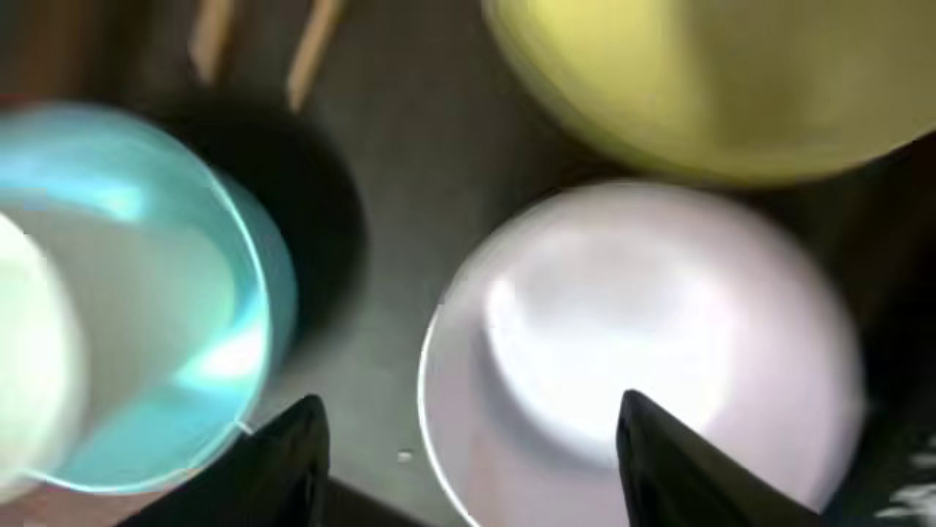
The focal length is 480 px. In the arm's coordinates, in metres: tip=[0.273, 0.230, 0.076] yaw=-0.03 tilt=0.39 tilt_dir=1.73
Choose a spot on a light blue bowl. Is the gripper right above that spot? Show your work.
Light blue bowl: pixel (89, 161)
Going straight down, the gripper lands at: (479, 354)
Offset right in the picture ≈ -0.127 m
Offset up in the picture ≈ 0.063 m
Picture right, in the arm's axes = (cos(yaw), sin(yaw)) = (cos(-0.03), sin(-0.03)) = (1.000, -0.030)
Picture up, in the arm's axes = (-sin(yaw), cos(yaw)) = (0.030, 1.000)
Move = offset right · picture right + offset up · picture up = -0.127 · (1.000, -0.030) + 0.063 · (0.030, 1.000) = (-0.125, 0.067) m
Target = tip + move = (0.273, 0.230) + (-0.125, 0.067) = (0.148, 0.297) m
Distance to move = √((-0.125)² + 0.067²) = 0.142 m
Lined up (within 0.02 m)? 0.142 ≥ 0.02, so no
